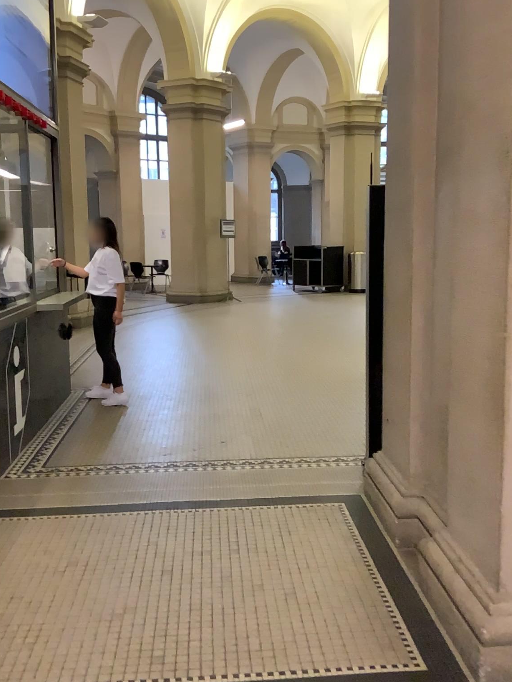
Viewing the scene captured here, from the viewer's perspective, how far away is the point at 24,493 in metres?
4.19

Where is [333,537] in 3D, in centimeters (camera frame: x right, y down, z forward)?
(39, 98, 361)

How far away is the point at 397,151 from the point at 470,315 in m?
1.33

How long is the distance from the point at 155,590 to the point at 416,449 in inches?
56.7

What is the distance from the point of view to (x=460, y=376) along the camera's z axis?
2.70m

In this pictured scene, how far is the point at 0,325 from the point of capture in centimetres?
453

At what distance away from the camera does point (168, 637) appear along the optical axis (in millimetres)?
2728

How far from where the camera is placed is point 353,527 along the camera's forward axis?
3.74 metres

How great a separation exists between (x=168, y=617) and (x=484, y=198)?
2.00 metres

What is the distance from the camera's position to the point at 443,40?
3.14 m

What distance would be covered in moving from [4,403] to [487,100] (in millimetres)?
3457

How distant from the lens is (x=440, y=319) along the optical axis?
129 inches

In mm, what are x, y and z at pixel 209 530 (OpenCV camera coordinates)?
(-242, 975, 3711)

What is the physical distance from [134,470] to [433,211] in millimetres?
2502

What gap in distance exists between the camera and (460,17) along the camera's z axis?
292 cm

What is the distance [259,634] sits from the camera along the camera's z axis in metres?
2.74

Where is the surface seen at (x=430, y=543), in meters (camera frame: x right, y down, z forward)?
(0.72, 0.84, 2.96)
